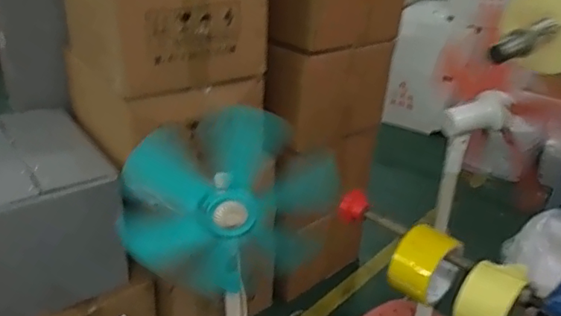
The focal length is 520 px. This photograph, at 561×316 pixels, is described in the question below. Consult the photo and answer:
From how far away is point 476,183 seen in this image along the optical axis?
218.3 centimetres

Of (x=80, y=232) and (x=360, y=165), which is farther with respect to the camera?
(x=360, y=165)

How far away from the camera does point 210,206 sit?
0.921m

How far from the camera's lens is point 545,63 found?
1.532ft

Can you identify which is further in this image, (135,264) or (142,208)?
(135,264)

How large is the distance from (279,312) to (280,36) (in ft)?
2.575

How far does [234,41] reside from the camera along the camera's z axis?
111.1cm

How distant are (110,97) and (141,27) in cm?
17.0

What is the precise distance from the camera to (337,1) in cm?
118.1

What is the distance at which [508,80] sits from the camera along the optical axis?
2.058m

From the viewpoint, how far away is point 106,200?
1127 mm

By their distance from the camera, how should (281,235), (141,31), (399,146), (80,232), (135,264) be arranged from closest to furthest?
1. (141,31)
2. (80,232)
3. (135,264)
4. (281,235)
5. (399,146)

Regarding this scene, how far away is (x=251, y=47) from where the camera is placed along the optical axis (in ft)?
3.743

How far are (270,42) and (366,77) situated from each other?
326 millimetres

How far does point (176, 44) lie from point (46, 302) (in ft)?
2.088

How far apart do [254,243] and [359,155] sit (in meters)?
0.384

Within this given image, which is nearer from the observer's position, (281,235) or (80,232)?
(80,232)

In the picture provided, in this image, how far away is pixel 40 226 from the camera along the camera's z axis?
1.045 m

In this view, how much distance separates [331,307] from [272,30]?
0.835 meters

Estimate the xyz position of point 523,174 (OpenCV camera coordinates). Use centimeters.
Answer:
(94.9, 6.2, 215.2)

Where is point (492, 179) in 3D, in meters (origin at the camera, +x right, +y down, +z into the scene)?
(0.830, 0.084, 2.150)

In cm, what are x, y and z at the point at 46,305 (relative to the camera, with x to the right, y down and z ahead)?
(-51.8, 32.8, 112.1)

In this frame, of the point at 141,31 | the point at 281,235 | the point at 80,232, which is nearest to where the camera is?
the point at 141,31
